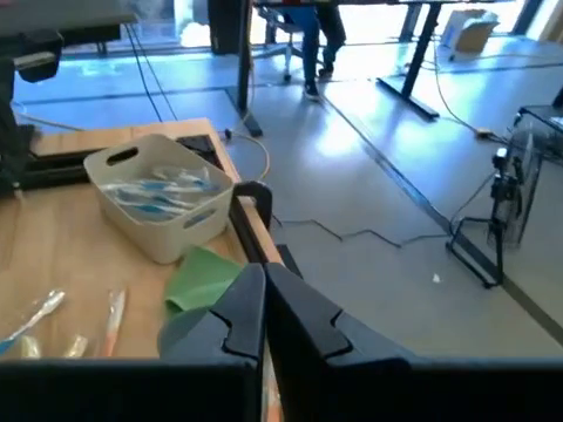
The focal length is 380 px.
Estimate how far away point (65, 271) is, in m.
0.485
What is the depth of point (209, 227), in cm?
51.4
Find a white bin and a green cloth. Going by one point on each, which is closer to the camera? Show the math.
White bin: at (122, 163), depth ~ 59.0 cm
Green cloth: at (199, 281), depth ~ 46.6 cm
Compare the depths: 46.6 < 59.0
Closer to the camera: green cloth
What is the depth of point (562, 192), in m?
2.133
